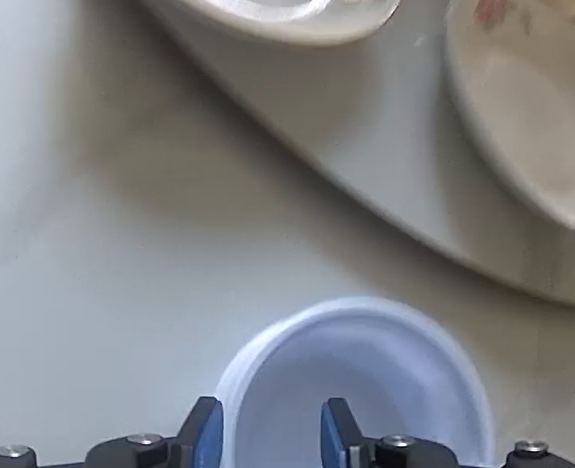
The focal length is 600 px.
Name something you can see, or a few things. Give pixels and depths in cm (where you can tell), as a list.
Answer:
- grey turntable (397, 113): 34.7 cm
- pink flower (491, 7): 39.4 cm
- white bowl (357, 379)

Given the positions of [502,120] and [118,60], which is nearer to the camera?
[118,60]

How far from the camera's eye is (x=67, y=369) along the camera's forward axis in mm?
233

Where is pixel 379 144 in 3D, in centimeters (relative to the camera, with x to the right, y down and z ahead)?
(5.0, -4.9, 33.1)

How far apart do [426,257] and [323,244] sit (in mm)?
65

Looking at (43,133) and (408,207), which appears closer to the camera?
(43,133)

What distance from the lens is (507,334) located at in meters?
0.34

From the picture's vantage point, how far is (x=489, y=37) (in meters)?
0.39

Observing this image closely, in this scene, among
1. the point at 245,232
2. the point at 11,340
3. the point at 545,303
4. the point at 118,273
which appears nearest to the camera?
the point at 11,340

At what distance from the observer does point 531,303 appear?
1.188ft

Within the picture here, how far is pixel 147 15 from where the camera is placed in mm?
312

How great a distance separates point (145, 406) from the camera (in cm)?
24.2

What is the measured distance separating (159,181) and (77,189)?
39 millimetres

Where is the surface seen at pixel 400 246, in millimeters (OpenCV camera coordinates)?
(61, 6, 330)

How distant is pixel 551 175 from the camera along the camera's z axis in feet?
1.23

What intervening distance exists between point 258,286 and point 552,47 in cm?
30.3

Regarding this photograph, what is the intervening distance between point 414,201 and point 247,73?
11.1 centimetres

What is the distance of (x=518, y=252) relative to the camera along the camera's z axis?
13.84 inches
